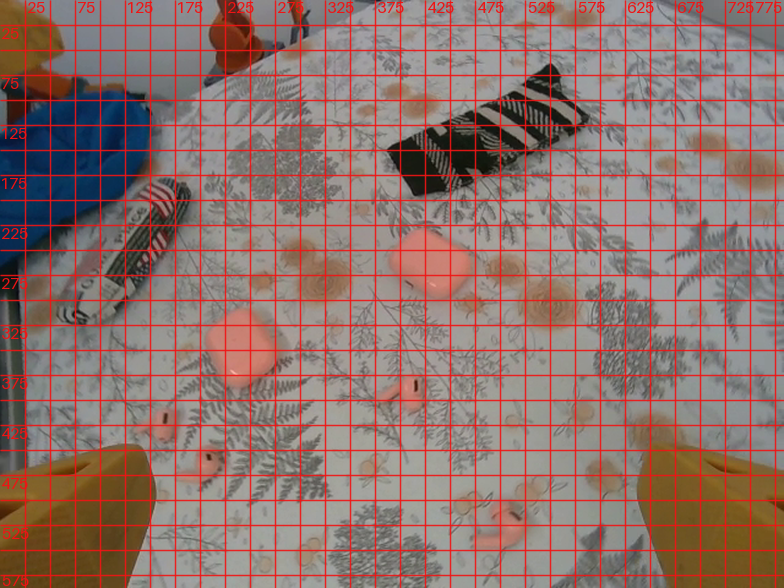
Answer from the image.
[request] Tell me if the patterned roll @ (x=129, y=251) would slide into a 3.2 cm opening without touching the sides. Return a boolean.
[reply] False
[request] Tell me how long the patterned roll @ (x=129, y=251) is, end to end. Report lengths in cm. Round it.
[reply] 16
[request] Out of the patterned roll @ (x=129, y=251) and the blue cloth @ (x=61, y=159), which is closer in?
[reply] patterned roll
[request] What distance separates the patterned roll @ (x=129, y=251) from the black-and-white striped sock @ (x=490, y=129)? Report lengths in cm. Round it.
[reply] 33
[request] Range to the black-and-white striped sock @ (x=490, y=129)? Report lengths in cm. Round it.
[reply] 43
